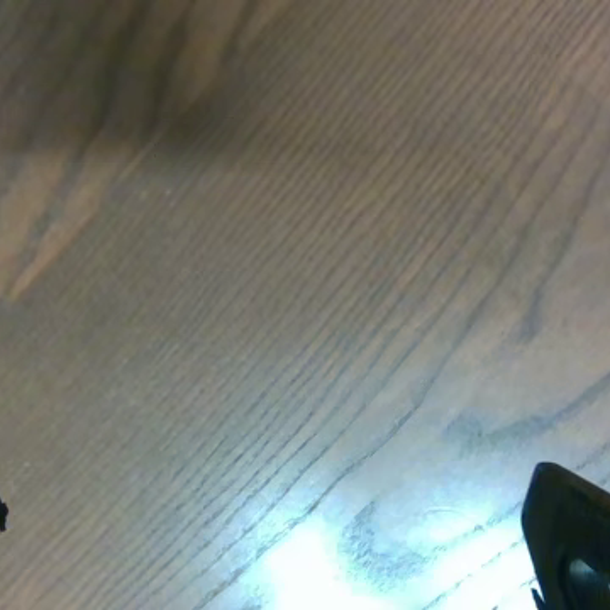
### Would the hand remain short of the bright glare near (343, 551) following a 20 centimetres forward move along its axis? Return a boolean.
False

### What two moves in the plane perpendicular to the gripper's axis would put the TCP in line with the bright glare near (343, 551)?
Right by 4.1 centimetres, then down by 13.7 centimetres.

